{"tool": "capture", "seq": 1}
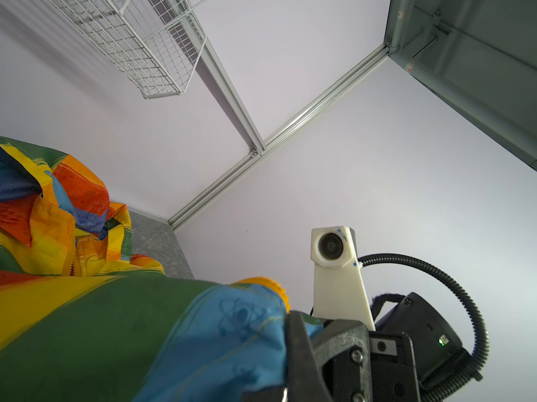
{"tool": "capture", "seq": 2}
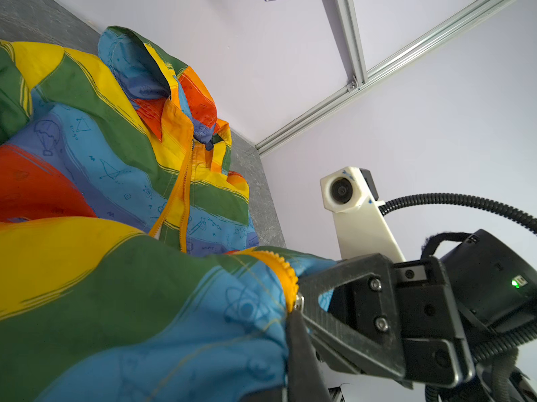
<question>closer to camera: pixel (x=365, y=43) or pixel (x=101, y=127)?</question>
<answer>pixel (x=101, y=127)</answer>
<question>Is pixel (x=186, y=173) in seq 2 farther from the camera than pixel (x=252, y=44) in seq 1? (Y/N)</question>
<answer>N</answer>
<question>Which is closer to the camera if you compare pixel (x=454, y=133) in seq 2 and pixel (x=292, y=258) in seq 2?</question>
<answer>pixel (x=292, y=258) in seq 2</answer>
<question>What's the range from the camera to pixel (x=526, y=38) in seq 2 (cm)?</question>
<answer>around 52.8 cm</answer>
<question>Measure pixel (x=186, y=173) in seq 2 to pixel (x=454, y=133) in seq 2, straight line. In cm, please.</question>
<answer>around 66.7 cm</answer>
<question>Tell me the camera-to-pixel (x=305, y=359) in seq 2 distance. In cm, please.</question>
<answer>around 6.2 cm</answer>
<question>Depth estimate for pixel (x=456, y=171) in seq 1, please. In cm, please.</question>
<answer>around 64.3 cm</answer>
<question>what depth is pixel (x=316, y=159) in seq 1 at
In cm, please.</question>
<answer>around 76.2 cm</answer>
